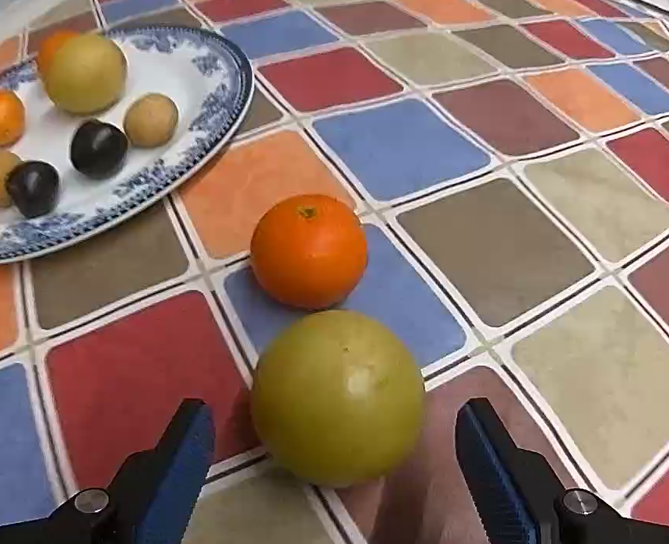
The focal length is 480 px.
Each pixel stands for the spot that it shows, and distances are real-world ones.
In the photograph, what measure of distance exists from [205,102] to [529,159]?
17.3 cm

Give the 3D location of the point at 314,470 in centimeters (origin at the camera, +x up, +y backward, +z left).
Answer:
(-5.2, -11.8, 0.5)

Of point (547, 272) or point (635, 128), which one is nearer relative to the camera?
point (547, 272)

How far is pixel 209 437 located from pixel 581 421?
122 millimetres

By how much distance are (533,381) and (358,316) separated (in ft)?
0.25

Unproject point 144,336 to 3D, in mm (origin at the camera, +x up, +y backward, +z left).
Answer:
(-23, -163, 69)

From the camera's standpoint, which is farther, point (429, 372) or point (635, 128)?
point (635, 128)

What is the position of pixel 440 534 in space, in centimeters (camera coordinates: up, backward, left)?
(-7.7, -12.4, -3.1)

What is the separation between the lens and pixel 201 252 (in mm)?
187

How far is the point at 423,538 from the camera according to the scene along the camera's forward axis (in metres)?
0.12

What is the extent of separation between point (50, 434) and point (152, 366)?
0.149 ft

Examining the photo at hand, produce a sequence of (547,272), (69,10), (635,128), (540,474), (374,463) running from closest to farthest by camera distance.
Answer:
1. (540,474)
2. (374,463)
3. (547,272)
4. (635,128)
5. (69,10)

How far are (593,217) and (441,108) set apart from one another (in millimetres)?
103

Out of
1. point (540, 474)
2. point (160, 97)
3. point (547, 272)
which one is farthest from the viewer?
point (160, 97)

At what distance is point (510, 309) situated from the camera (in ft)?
0.57

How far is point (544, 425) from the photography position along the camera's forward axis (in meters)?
0.14

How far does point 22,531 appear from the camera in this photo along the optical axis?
0.07 meters

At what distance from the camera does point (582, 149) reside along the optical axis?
239mm

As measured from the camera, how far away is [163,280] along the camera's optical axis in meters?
0.18

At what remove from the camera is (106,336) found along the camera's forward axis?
16.2 centimetres

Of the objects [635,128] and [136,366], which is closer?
[136,366]

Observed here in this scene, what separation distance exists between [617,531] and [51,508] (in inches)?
6.12

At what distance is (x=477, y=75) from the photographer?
281mm
